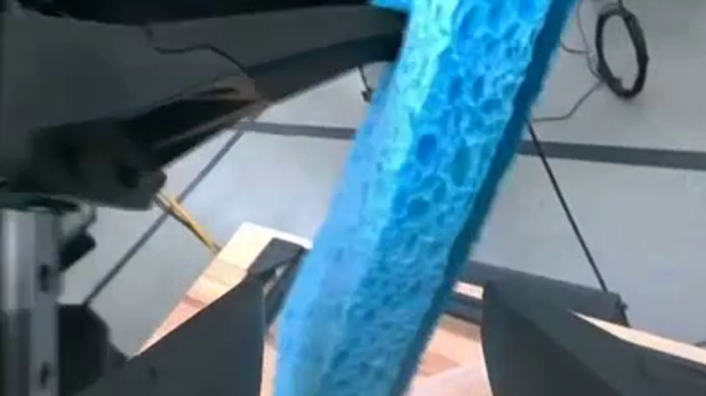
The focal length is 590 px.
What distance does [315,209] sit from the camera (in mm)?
2344

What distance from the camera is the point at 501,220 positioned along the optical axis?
180.5cm

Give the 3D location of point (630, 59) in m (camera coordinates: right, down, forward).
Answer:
(0.908, -0.456, 1.987)

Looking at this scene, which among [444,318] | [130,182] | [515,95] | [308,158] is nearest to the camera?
[515,95]

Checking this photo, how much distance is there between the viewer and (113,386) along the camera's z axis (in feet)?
0.214

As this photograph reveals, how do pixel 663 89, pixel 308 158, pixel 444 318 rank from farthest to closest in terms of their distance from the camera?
pixel 308 158, pixel 663 89, pixel 444 318

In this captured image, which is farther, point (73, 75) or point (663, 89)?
point (663, 89)

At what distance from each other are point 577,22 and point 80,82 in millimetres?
2511

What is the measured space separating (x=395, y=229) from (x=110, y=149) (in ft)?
0.214

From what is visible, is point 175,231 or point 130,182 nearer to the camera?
point 130,182

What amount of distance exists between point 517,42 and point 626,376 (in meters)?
0.044

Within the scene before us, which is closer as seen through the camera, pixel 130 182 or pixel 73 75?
pixel 73 75

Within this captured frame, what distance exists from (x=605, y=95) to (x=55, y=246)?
208.4 centimetres

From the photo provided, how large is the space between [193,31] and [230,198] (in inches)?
105.04

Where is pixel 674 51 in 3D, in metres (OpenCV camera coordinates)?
(1.042, -0.476, 1.975)

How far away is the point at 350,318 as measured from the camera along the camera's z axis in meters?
0.097

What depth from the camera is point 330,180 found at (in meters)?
2.428

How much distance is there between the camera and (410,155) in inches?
3.36

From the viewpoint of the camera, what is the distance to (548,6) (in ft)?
0.254

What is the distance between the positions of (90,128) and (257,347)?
50mm

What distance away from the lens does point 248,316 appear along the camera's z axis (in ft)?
0.289

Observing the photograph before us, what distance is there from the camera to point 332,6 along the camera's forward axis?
11.8 centimetres

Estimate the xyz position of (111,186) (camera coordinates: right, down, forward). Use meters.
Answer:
(-0.050, -0.002, 0.119)
